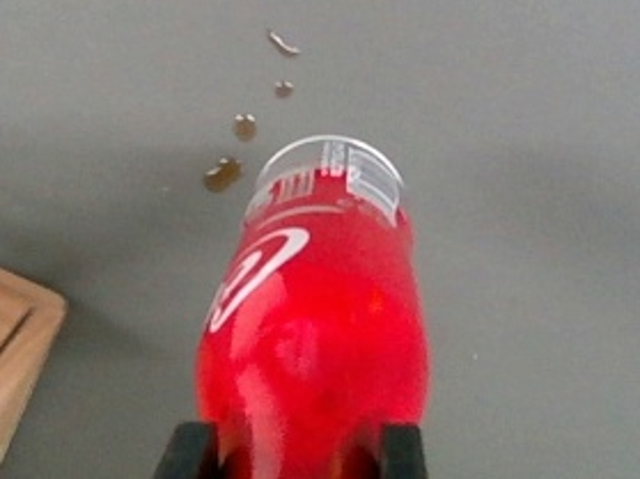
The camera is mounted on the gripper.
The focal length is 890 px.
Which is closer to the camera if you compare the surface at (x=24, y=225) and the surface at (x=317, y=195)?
Closer: the surface at (x=317, y=195)

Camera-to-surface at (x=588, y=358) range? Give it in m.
The depth is 0.494 meters.

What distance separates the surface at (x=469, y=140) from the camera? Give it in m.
0.443 meters from the camera.

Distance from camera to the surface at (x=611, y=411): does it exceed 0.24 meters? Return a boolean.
True

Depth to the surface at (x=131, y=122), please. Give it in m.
Its depth is about 0.441 meters.

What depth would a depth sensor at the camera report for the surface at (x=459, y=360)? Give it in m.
It's 0.495 meters away.

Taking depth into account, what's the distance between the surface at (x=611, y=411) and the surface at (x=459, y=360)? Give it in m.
Best guess: 0.095 meters.

